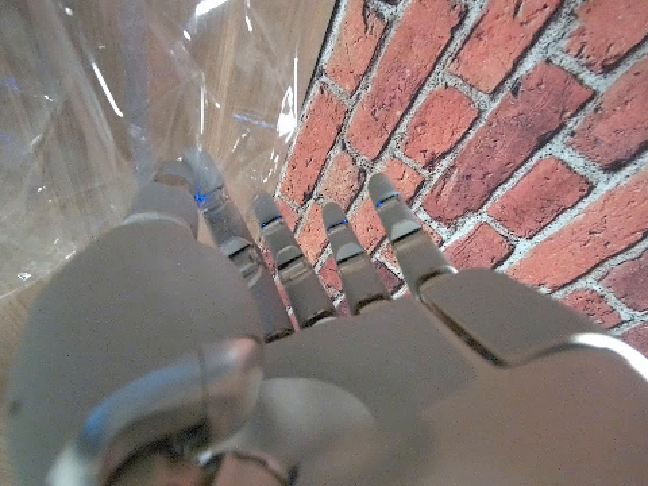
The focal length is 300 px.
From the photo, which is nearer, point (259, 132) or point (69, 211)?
point (69, 211)

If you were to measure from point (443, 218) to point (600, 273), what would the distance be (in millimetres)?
175

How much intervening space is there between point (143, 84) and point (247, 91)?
0.425 ft

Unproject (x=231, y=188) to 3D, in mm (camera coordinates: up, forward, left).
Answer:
(71, 415, 132)

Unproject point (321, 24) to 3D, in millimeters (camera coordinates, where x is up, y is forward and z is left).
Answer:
(247, 379, 5)

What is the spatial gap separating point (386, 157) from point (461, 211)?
0.387ft

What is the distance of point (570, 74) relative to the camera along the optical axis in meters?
0.320

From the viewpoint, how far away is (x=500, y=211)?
400mm

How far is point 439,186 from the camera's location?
0.420 metres

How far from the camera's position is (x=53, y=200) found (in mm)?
202

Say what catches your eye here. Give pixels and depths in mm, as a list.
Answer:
- cellophane [29, 149]: 172 mm

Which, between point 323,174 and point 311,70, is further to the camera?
point 323,174

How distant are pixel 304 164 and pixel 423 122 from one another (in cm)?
18.9

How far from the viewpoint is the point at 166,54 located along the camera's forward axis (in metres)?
0.220

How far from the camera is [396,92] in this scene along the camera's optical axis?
39.0 centimetres

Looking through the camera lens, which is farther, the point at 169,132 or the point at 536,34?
the point at 536,34

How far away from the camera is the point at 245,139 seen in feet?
1.234

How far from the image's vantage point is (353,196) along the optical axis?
0.485 meters
